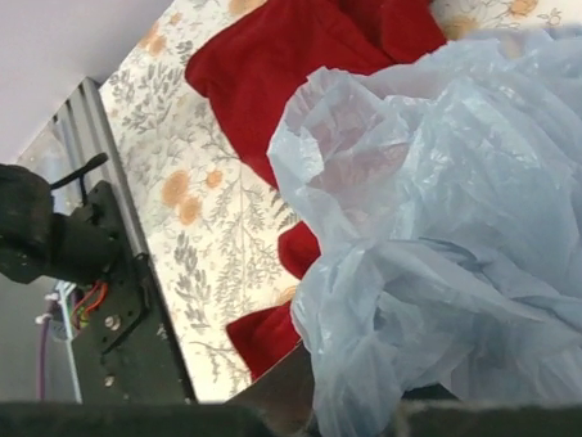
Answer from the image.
The range from the camera to the red cloth @ (343, 16) is 44.5 cm.
The estimated depth of the point at (206, 102) from the camera is 58.9 cm.
Measured from the camera, the point at (294, 35) is 48.6 cm away.
The camera's distance to the point at (161, 89) comes out to 65.6 cm.
Of the point at (542, 184) and the point at (199, 198), the one sitting further away is the point at (199, 198).
